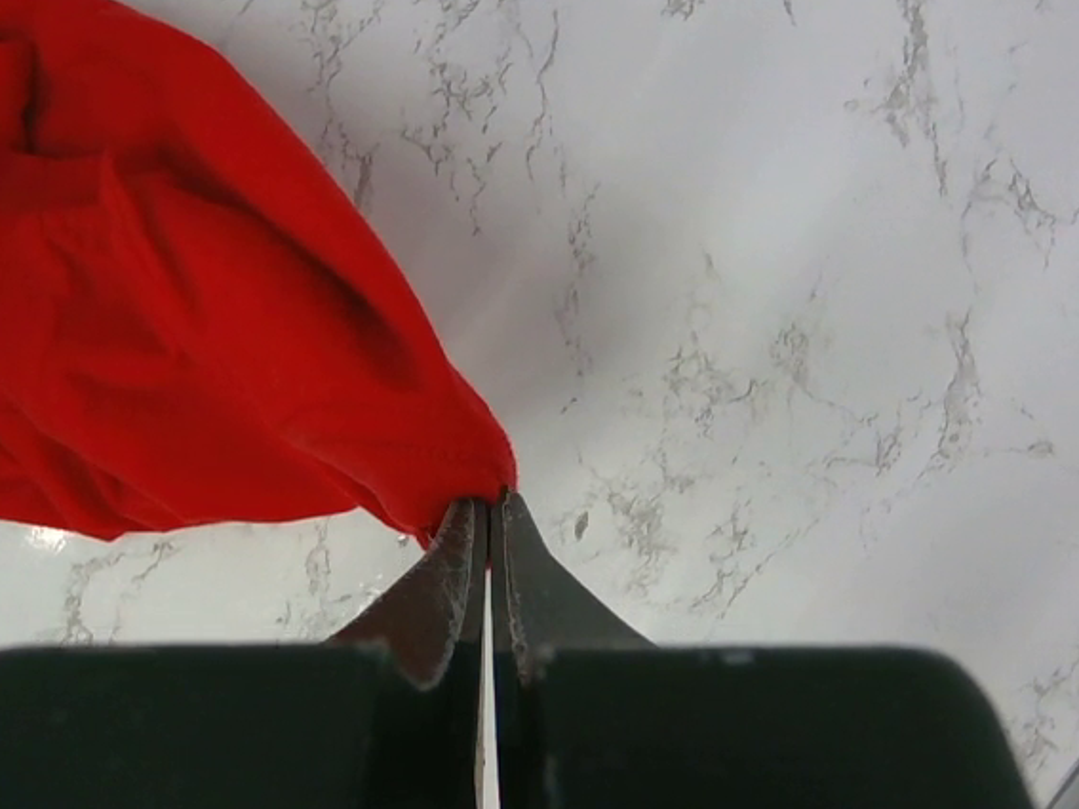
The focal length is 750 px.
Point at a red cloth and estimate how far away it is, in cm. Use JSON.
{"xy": [145, 313], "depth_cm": 27.3}
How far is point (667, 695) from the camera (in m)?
0.03
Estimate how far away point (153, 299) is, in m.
0.27
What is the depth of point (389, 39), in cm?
30.8
